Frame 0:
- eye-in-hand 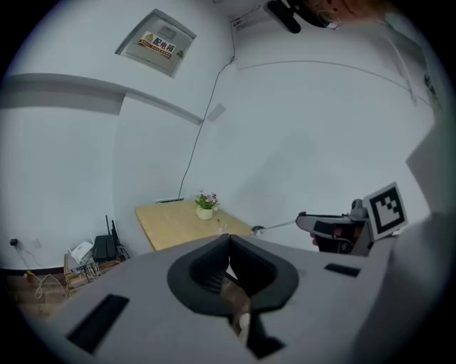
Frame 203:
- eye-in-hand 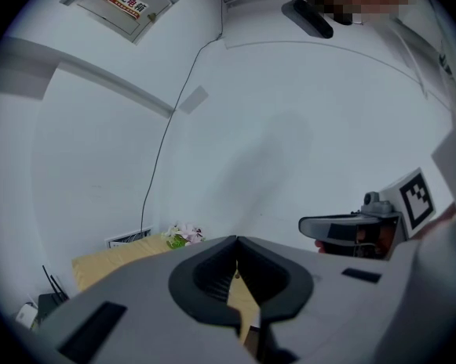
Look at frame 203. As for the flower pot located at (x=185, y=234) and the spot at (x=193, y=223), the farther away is the spot at (x=193, y=223).
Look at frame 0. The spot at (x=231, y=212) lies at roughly 916 mm from the camera.
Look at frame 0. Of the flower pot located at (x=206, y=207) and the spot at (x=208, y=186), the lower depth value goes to the flower pot located at (x=206, y=207).
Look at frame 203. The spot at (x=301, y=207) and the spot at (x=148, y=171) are 869 mm apart.
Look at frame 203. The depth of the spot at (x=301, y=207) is 488 mm.
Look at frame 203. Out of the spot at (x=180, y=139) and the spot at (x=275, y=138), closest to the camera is the spot at (x=275, y=138).
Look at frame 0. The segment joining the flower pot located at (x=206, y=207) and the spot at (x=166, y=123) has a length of 739 mm.
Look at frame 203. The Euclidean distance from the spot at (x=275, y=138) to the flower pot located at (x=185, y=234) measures 590 mm.
